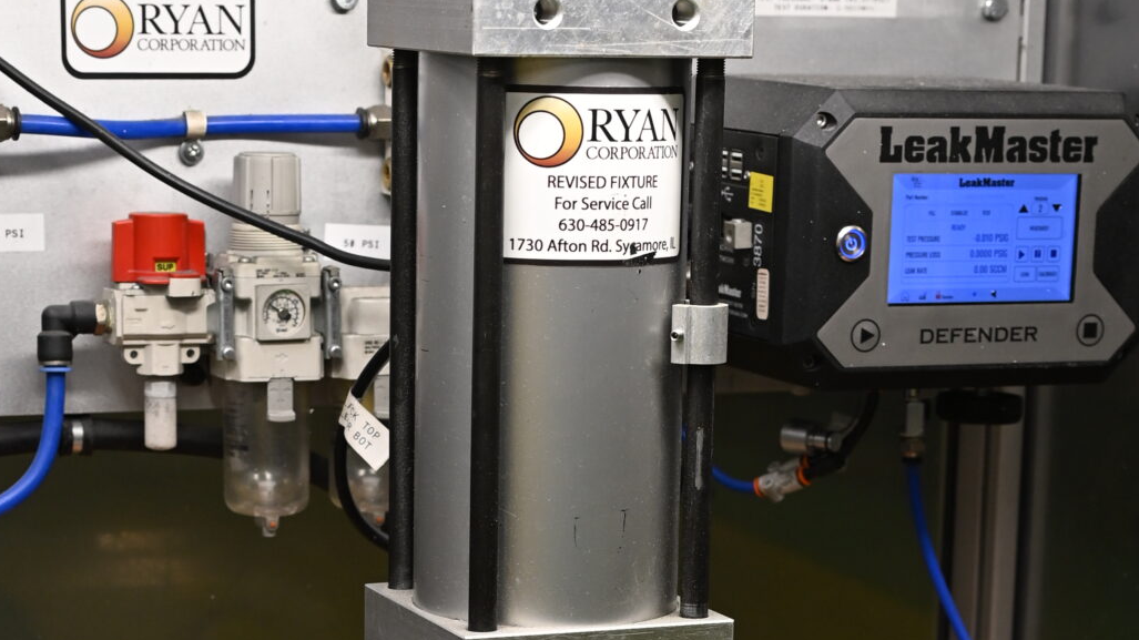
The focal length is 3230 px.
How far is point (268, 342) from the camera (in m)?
1.684
